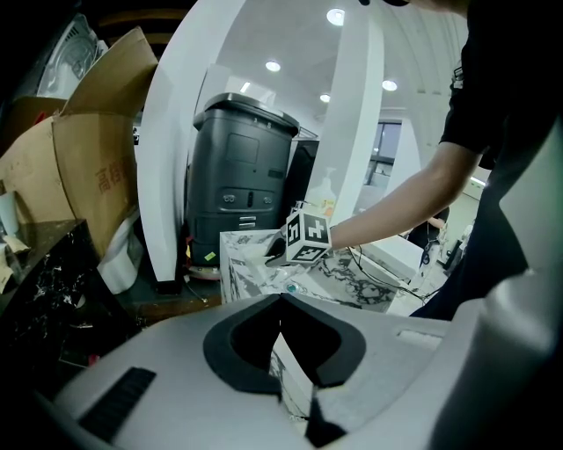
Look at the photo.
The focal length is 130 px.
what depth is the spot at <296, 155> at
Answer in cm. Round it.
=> 102
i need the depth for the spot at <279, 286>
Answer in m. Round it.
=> 0.47
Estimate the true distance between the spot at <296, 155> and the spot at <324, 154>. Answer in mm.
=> 392
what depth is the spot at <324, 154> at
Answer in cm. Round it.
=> 69
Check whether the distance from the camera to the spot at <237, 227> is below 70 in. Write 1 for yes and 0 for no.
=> 1
